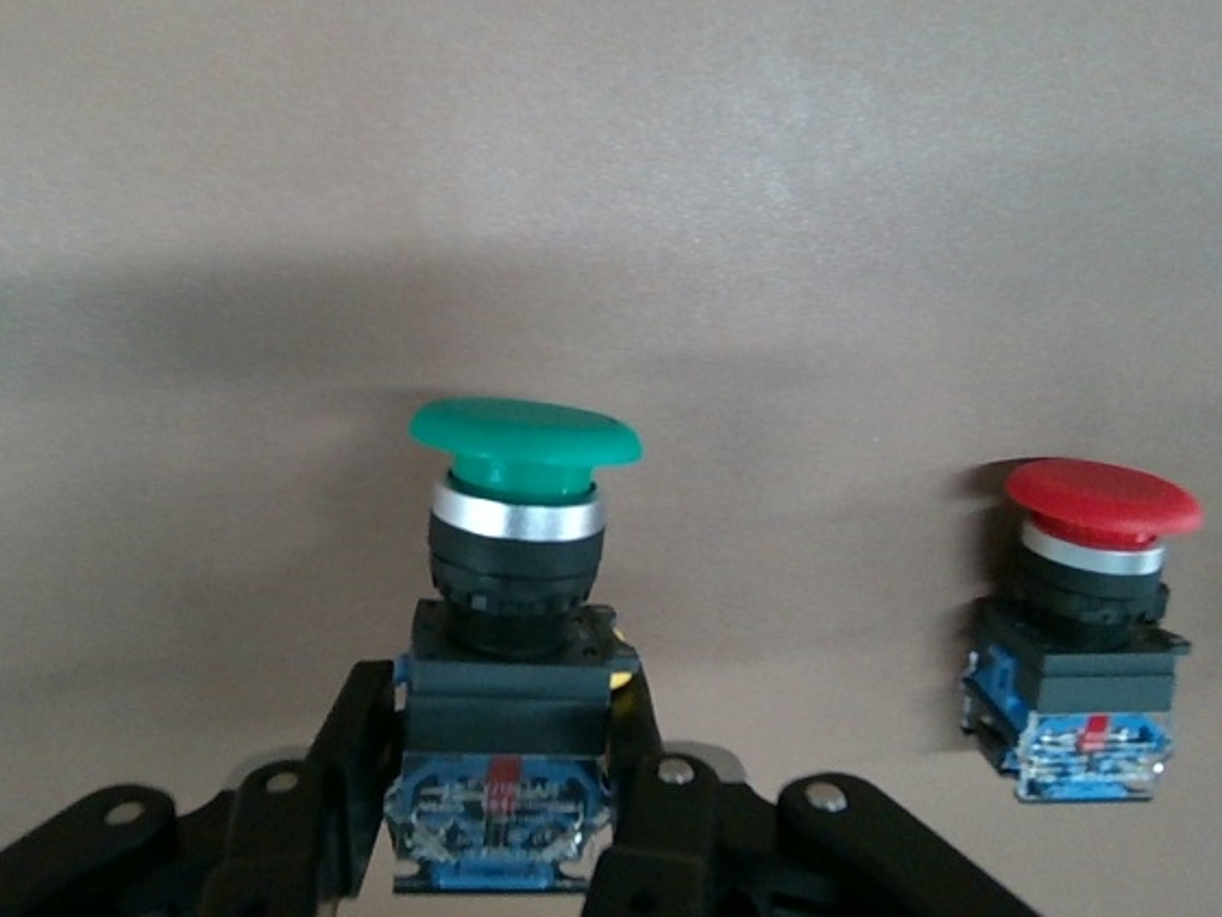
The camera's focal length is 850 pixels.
Operator: Suppose the red-capped button at (1081, 502) got nudged directly away from the small green-capped push button at (519, 449). Would it move to the left or right in the image?
a) right b) left
Robot: a
Operator: Suppose the robot is aiming for the small green-capped push button at (519, 449) but is positioned above the red-capped button at (1081, 502) by mistake. To fix this, should it move right or left?
a) left b) right
Robot: a
Operator: A shout from the camera bounces off each object. Which of the small green-capped push button at (519, 449) or the red-capped button at (1081, 502) sends its echo back slower?
a) the red-capped button b) the small green-capped push button
Robot: a
